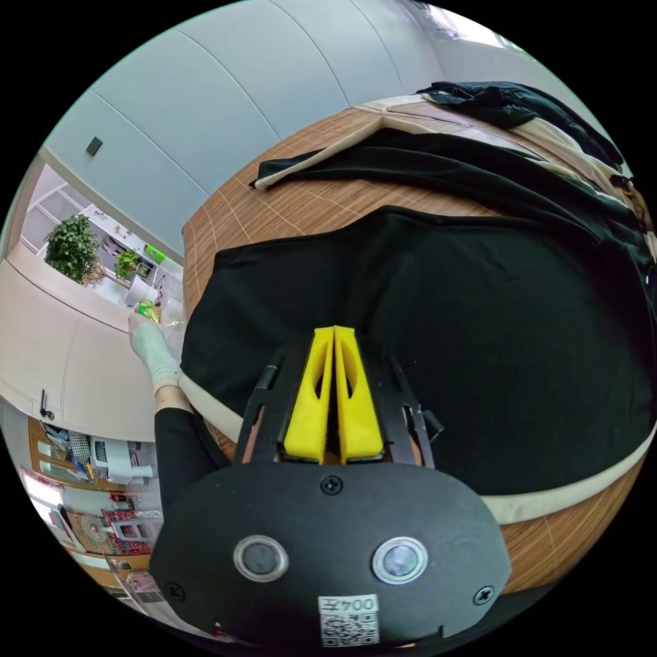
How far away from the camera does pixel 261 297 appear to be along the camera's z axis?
0.25 metres

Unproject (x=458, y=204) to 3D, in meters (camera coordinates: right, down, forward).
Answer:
(0.168, -0.172, 0.187)

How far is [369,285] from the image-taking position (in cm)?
19.2

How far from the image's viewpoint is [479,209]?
0.568 ft

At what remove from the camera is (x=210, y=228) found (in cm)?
43.6

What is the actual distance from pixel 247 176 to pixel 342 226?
1.649ft

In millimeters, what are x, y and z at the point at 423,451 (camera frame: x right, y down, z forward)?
(34, 43, 59)

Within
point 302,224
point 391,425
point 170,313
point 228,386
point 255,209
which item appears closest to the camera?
point 391,425

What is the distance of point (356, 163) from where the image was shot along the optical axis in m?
0.28

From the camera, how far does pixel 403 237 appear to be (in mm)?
194

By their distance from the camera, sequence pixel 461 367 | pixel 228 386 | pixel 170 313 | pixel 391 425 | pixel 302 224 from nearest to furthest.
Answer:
pixel 391 425, pixel 461 367, pixel 228 386, pixel 302 224, pixel 170 313

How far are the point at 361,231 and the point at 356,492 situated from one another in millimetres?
250

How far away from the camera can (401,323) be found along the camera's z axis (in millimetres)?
167

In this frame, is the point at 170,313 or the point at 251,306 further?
the point at 170,313

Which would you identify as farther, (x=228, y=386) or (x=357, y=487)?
(x=228, y=386)

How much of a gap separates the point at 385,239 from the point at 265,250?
193 millimetres

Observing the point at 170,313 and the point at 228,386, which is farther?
the point at 170,313

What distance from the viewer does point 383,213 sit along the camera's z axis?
213 mm

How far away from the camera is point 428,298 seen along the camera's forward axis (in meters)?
0.16

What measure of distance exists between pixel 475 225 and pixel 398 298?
5.38 inches

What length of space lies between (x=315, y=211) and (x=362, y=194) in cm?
8.2

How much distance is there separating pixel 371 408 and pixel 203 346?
0.29 meters

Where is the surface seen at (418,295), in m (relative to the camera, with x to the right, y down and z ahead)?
(0.081, -0.036, 0.169)
